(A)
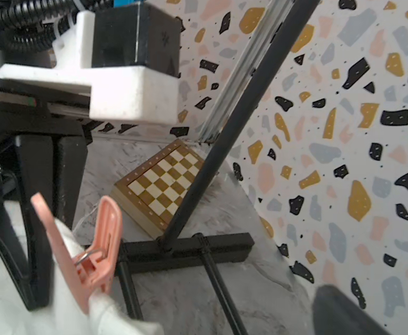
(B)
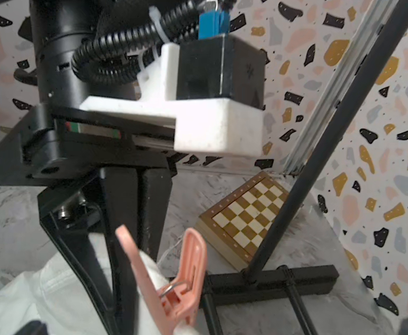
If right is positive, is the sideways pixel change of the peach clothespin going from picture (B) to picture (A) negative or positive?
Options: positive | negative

negative

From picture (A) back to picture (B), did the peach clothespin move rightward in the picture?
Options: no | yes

yes

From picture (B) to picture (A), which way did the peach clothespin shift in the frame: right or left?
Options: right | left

left

